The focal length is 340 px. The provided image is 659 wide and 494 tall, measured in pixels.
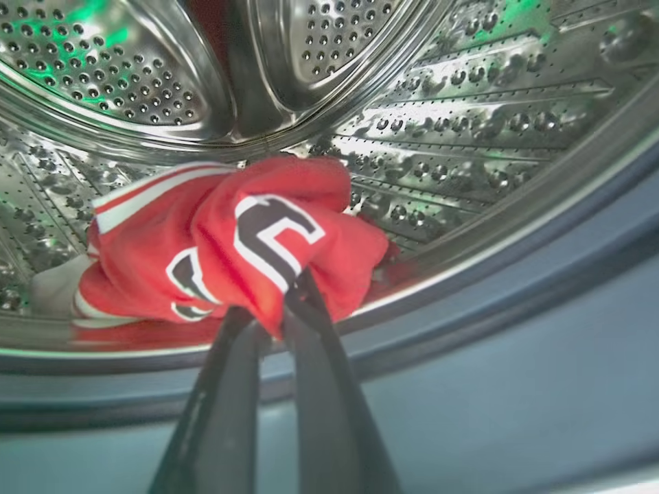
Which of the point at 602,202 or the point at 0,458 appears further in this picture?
the point at 602,202

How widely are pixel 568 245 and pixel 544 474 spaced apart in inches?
3.51

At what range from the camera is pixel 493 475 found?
132 mm

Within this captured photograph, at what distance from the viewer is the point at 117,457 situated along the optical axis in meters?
0.12

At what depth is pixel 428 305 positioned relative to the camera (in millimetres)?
182

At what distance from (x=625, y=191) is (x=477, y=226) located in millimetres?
68

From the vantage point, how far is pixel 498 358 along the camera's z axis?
15.4 centimetres

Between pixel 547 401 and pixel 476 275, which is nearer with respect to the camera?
pixel 547 401

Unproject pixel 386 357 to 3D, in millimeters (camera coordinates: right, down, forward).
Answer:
(27, 54, 172)

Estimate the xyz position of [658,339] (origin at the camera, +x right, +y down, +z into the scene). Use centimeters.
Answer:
(10.9, 3.1, 12.3)

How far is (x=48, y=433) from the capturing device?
114mm

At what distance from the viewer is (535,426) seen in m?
0.14

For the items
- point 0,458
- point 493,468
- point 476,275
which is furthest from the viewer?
point 476,275

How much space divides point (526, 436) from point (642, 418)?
3.6 cm

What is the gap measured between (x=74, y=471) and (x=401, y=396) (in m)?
0.13

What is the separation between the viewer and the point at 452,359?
0.530 feet

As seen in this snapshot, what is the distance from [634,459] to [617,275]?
0.06 m

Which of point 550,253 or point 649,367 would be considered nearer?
point 649,367

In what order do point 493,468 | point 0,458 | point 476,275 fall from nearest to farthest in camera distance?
point 0,458
point 493,468
point 476,275

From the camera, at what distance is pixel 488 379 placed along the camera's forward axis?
152mm

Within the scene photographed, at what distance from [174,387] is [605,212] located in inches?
7.85

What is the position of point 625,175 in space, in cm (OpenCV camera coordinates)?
(12.2, -3.0, 15.1)

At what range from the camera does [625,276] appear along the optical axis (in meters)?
0.14
